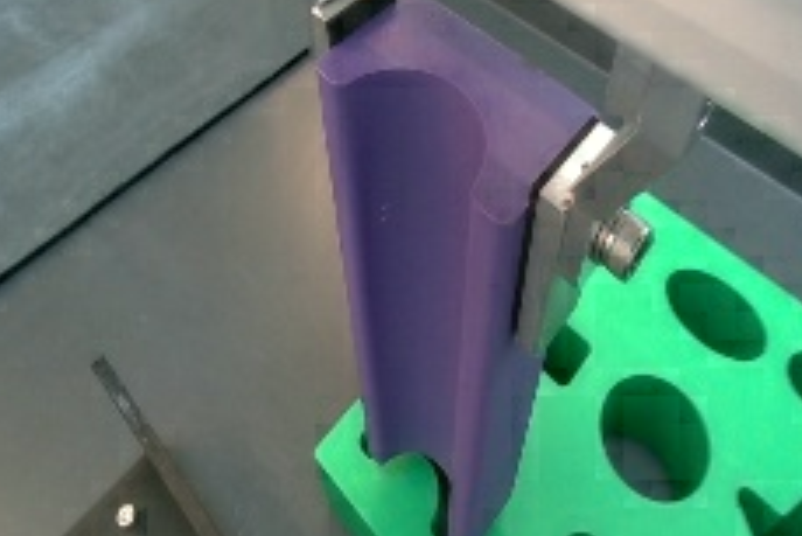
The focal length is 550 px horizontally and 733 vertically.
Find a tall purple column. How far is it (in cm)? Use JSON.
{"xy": [443, 134], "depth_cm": 12.9}
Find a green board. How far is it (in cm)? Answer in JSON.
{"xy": [691, 520], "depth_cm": 24.4}
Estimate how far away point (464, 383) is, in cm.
14.3
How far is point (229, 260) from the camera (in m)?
0.385
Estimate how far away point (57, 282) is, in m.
0.383
